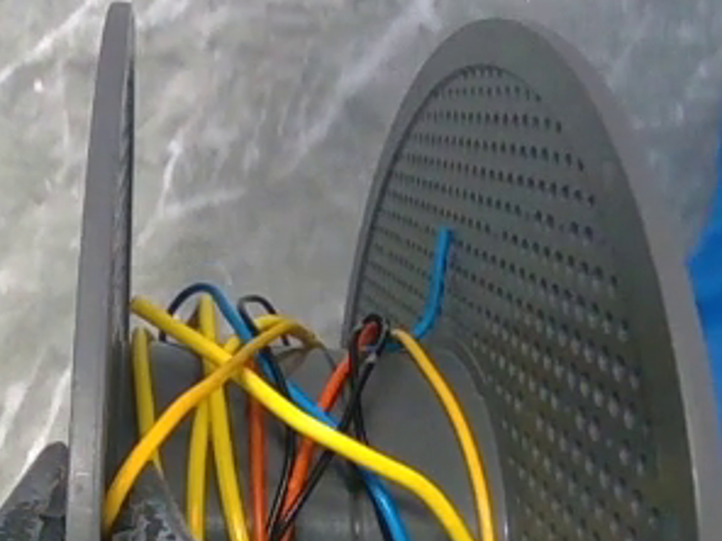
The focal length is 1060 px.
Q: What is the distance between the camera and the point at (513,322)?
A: 16.3cm
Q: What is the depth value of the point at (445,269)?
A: 18.9cm
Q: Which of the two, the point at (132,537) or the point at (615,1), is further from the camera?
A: The point at (615,1)
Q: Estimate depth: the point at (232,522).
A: 15.2cm
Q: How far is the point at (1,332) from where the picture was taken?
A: 32.3cm
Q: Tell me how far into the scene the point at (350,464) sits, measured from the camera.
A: 16.7cm
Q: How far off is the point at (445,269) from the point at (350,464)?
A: 4.1cm
